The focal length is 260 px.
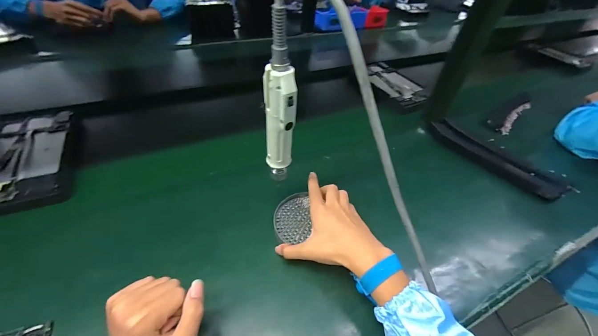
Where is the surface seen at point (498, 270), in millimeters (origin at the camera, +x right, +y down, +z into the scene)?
(305, 156, 404)

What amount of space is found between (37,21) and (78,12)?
19.0 centimetres

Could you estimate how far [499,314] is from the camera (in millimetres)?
1053

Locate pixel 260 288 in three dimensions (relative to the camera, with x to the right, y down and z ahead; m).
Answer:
(-0.053, 0.168, 0.369)

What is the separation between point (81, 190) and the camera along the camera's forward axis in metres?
0.467

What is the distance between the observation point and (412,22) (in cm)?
156.5

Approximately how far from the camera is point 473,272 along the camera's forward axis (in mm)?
397

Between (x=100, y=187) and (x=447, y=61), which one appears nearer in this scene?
(x=100, y=187)

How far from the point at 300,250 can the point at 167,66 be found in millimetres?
1327

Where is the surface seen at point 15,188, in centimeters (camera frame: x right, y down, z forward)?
(-44.6, 3.3, 41.6)

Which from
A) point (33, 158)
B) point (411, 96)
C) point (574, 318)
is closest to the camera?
point (33, 158)

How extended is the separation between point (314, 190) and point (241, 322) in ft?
0.670

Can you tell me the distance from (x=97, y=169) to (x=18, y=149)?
0.413 feet

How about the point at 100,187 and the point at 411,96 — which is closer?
the point at 100,187

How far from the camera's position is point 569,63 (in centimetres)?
105.0

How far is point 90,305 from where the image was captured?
1.067 feet

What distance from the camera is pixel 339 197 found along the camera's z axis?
1.352 ft

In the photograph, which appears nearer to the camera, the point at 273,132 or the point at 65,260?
the point at 273,132

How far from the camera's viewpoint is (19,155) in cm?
47.0

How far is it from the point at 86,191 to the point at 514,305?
4.730ft

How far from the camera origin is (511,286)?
38.7cm

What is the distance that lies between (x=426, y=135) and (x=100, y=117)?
0.956m

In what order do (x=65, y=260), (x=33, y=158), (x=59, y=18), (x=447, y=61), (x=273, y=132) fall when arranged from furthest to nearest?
1. (x=59, y=18)
2. (x=447, y=61)
3. (x=33, y=158)
4. (x=65, y=260)
5. (x=273, y=132)
